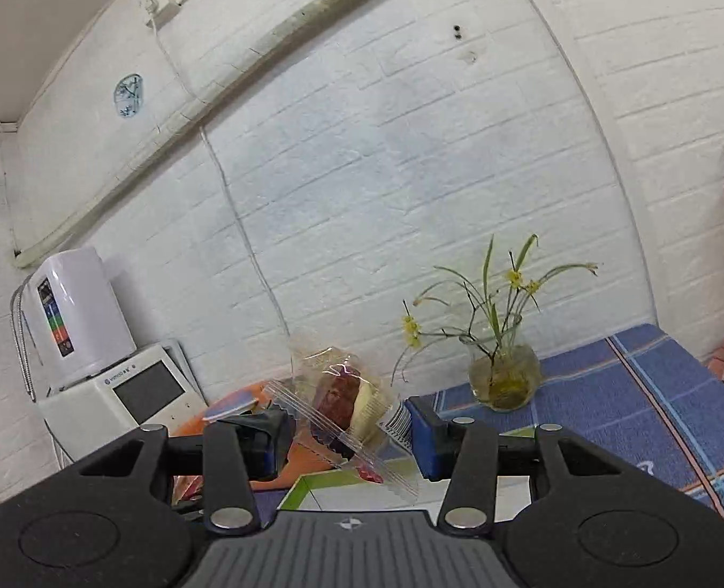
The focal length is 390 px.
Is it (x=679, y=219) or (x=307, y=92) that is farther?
(x=307, y=92)

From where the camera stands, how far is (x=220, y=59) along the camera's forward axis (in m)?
0.675

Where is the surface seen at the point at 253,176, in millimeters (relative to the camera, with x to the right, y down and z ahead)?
(-206, -225, 719)

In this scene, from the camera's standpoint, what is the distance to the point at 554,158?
560mm

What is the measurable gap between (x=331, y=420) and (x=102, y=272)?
2.923 ft

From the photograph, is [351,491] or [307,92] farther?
[307,92]

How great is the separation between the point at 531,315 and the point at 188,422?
0.654m

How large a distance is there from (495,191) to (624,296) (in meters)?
0.285

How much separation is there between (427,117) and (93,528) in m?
0.667

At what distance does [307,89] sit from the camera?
2.128ft

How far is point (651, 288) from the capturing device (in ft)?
1.787

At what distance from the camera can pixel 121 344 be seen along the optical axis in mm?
783

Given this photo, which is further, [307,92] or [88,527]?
[307,92]

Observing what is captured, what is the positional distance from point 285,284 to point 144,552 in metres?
0.722

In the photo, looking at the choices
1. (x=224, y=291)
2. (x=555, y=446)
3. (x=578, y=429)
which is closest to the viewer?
(x=555, y=446)

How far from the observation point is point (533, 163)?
57.2 cm

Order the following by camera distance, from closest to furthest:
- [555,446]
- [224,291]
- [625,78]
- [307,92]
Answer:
[555,446] → [625,78] → [307,92] → [224,291]

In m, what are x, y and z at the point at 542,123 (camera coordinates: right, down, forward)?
(0.290, -0.274, 0.551)

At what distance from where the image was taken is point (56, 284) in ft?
2.215

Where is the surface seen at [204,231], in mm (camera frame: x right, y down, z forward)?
(-326, -131, 780)

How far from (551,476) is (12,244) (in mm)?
1433

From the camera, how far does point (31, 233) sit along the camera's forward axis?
0.965 meters

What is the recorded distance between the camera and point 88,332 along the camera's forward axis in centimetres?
70.6
